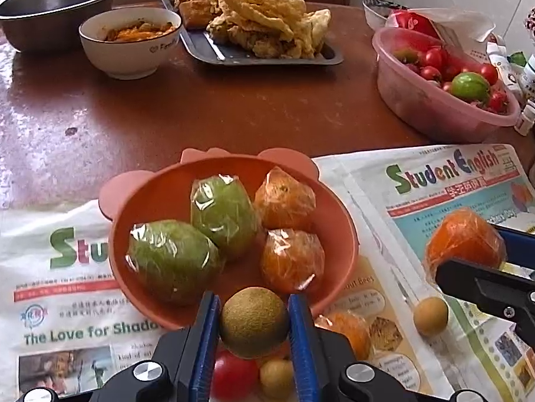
> Measuring x from the photo's centre, increasing to the right, is the steel bowl seen at (40,18)'s horizontal error positive or negative?
Negative.
> Sorting the image centre and the steel bowl seen at (40,18) by x descending, which comes first, the centre or the object?
The centre.
